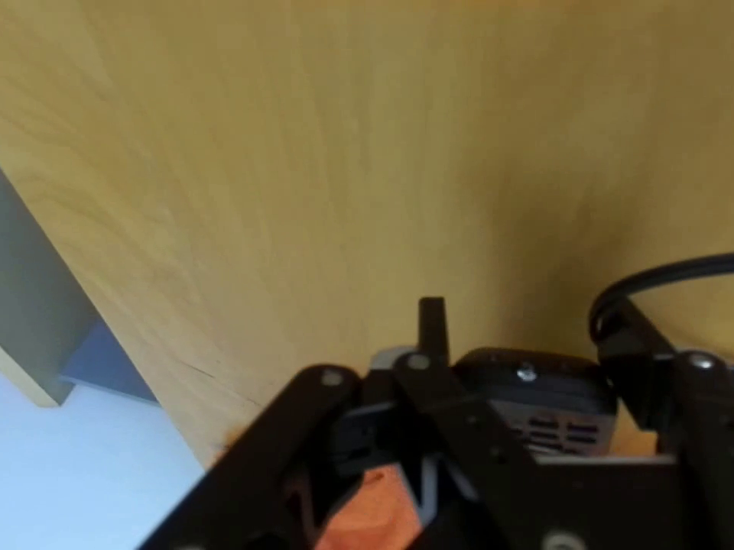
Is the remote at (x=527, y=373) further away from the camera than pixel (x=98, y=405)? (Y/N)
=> N
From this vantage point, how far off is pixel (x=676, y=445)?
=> 99 mm, roughly.
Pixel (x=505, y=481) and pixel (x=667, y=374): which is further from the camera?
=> The farther one is pixel (x=667, y=374).
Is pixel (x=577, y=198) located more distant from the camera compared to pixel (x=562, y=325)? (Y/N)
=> N
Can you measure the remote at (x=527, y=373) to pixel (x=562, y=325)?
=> The distance is about 50 mm.
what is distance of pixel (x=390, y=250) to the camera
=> 192 mm, roughly.
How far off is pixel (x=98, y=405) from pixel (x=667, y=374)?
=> 690 mm
